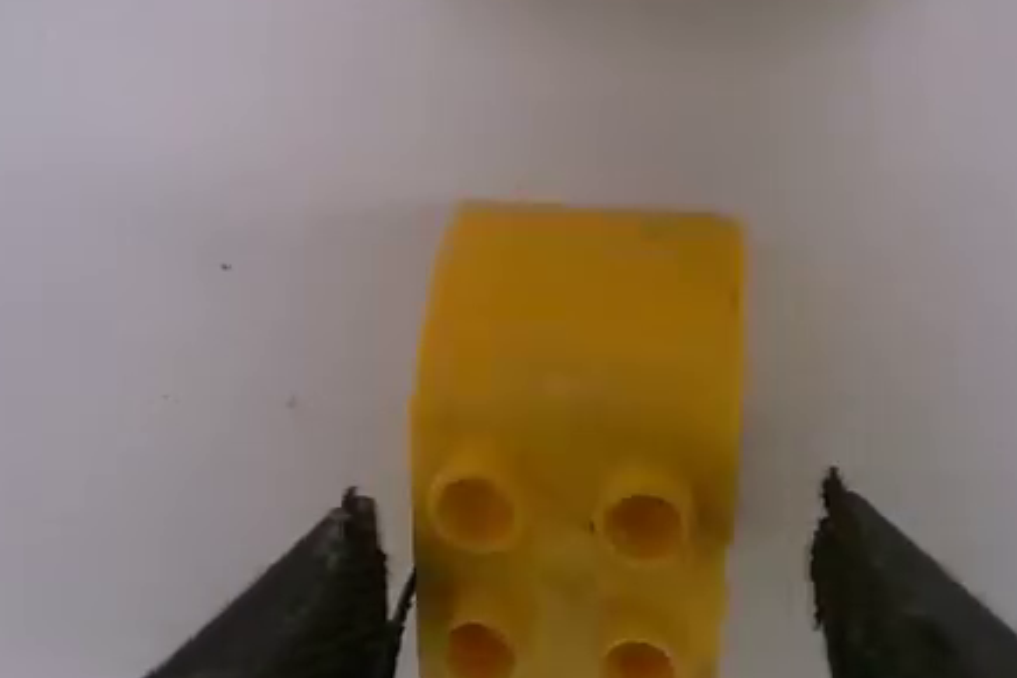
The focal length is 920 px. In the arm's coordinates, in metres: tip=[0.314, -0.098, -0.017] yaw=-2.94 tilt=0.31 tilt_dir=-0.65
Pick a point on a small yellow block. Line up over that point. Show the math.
Small yellow block: at (578, 454)
Spot straight below the gripper: (590, 548)
Offset right in the picture ≈ 0.001 m
Offset up in the picture ≈ 0.015 m
Picture right, in the arm's axes = (cos(yaw), sin(yaw)) = (cos(-2.94), sin(-2.94)) = (-0.980, -0.200)
Picture up, in the arm's axes = (-sin(yaw), cos(yaw)) = (0.200, -0.980)
Move = offset right · picture right + offset up · picture up = 0.001 · (-0.980, -0.200) + 0.015 · (0.200, -0.980) = (0.002, -0.015) m
Goal = tip + move = (0.314, -0.098) + (0.002, -0.015) = (0.316, -0.113) m
Distance to move = √(0.002² + (-0.015)²) = 0.015 m
Already lined up (within 0.02 m)? 0.015 < 0.02, so yes
